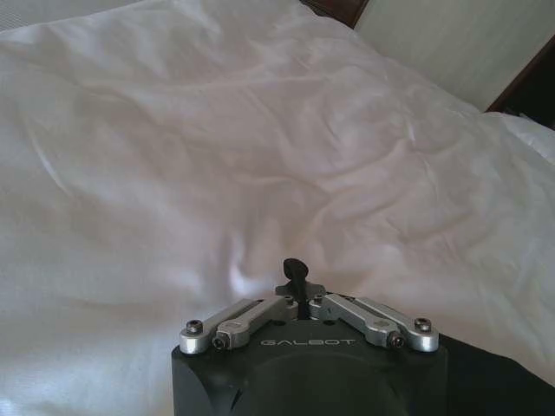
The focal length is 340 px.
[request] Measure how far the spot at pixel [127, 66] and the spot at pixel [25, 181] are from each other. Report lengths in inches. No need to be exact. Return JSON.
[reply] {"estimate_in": 8}
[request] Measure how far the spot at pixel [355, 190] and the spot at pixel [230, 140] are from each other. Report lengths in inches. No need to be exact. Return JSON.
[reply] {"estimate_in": 6}
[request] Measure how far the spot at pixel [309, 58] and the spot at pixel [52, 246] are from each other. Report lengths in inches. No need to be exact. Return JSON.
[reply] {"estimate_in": 26}
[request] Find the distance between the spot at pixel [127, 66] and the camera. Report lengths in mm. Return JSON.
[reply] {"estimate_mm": 325}
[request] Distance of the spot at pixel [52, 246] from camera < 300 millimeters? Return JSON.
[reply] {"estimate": true}
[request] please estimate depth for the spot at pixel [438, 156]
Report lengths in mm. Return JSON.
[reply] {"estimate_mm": 593}
